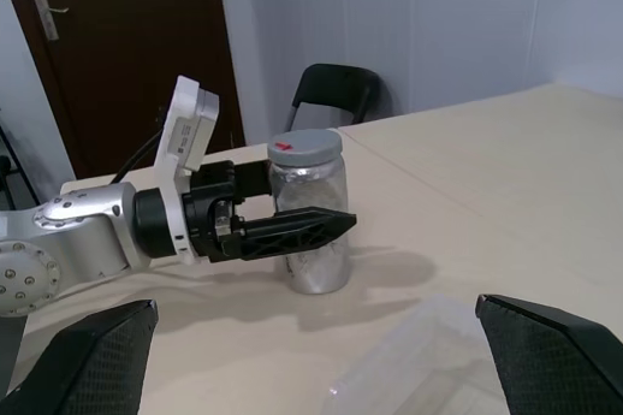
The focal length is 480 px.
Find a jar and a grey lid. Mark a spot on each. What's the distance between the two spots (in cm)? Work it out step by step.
Jar: at (307, 172), depth ~ 31.5 cm
Grey lid: at (296, 148), depth ~ 31.7 cm
Difference in the image plane ~ 1.8 cm
Depth difference = 31.7 - 31.5 = 0.2 cm
Distance = sqrt(difference in the image plane**2 + depth difference**2) = sqrt(1.8**2 + 0.2**2) = 1.8 cm
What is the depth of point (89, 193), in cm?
31.2
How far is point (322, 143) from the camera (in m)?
0.32
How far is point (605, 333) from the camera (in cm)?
7.4
